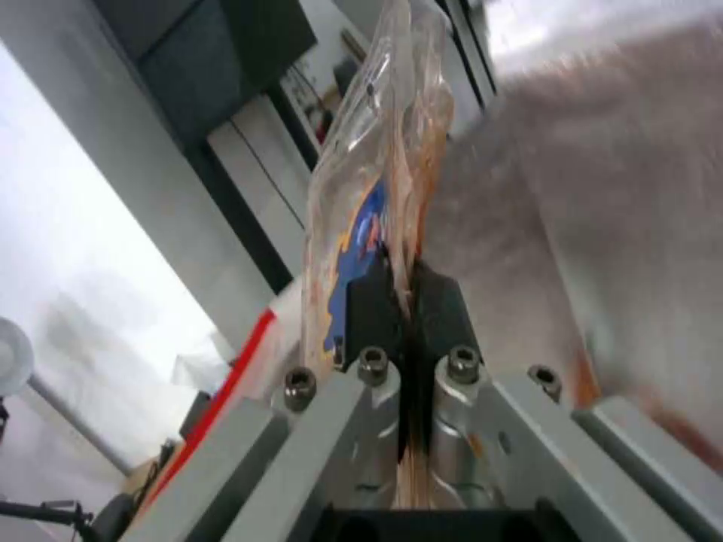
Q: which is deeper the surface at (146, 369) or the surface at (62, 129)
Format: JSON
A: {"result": "surface at (146, 369)"}
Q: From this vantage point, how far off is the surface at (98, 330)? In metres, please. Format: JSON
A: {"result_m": 0.854}
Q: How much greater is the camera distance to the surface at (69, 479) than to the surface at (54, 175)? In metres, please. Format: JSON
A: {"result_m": 0.362}
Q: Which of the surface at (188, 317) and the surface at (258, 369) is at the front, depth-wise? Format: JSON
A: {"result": "surface at (258, 369)"}
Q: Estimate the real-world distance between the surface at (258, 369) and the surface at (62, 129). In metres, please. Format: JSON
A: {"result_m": 0.675}
